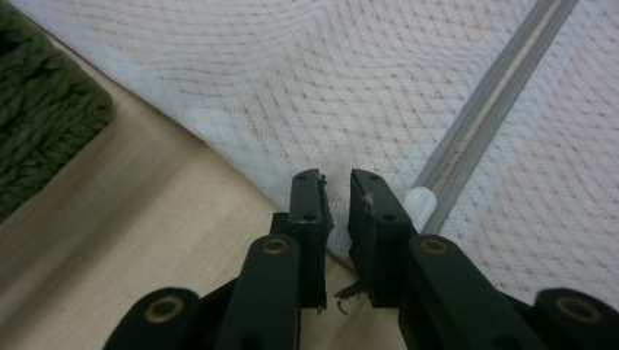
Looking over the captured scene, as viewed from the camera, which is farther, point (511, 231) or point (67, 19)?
point (67, 19)

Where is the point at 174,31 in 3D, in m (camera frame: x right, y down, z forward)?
(-0.058, -0.062, 0.136)

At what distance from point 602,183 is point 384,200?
9.8 centimetres

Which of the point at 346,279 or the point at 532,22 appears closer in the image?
the point at 346,279

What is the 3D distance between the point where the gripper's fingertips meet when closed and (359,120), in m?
0.031

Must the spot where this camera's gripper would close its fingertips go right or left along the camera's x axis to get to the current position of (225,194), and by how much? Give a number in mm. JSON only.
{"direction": "left", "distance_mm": 40}

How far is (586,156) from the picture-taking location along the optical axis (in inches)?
4.73

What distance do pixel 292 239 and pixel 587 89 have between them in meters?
0.141

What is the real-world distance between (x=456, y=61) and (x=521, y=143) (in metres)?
0.042

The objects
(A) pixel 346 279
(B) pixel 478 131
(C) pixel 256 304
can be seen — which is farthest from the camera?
(B) pixel 478 131

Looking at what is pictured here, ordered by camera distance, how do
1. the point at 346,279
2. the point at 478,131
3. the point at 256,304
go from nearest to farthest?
the point at 256,304
the point at 346,279
the point at 478,131

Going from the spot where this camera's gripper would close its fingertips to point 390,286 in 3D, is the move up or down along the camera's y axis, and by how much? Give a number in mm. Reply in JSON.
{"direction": "down", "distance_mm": 20}

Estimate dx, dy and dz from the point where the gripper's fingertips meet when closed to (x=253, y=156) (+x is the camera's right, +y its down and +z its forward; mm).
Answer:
(-31, -13, 5)

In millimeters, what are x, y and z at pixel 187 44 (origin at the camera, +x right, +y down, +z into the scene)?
(-51, -55, 134)

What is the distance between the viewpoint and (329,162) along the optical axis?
0.103 m

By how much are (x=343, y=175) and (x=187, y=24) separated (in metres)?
0.099

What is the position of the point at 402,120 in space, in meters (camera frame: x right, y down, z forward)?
(0.037, -0.021, 0.123)

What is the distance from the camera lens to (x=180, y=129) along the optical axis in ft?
0.395

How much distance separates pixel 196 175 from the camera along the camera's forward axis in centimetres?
11.4

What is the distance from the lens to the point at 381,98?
125 mm

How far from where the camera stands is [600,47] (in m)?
0.133

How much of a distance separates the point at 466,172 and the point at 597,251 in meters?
0.051

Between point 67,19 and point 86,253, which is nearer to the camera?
point 86,253

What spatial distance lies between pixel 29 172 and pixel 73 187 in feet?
0.042

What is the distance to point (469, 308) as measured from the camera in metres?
0.051

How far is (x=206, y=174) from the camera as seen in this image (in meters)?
0.115

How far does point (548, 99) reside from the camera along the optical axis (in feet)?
0.423
